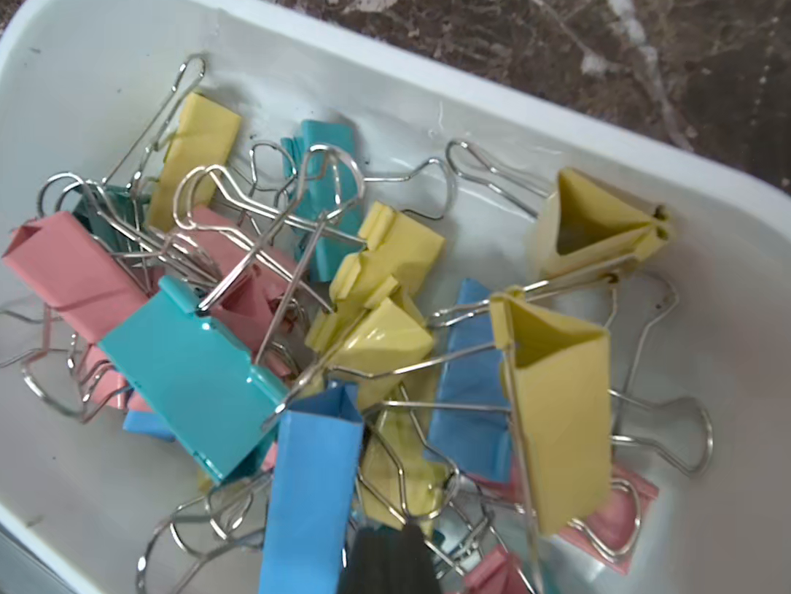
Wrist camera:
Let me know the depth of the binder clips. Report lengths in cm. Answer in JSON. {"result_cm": 13.0}
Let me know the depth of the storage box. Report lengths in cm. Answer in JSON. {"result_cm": 15.5}
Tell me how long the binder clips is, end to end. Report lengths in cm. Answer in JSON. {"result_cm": 4.9}
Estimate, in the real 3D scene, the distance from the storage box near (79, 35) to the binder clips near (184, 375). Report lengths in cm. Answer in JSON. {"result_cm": 10.8}
